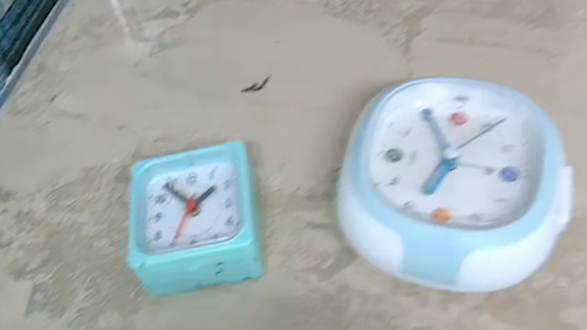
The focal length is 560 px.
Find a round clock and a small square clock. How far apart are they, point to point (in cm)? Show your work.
Round clock: pixel (457, 174), depth ≈ 24.5 cm
Small square clock: pixel (191, 191), depth ≈ 26.5 cm
Difference across the image ≈ 12.0 cm
Depth difference = 26.5 − 24.5 = 2.0 cm
Total distance = √(difference across the image² + depth difference²) = √(12.0² + 2.0²) = 12.2 cm
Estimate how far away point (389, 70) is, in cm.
33.1
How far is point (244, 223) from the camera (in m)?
0.252
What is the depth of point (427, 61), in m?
0.331
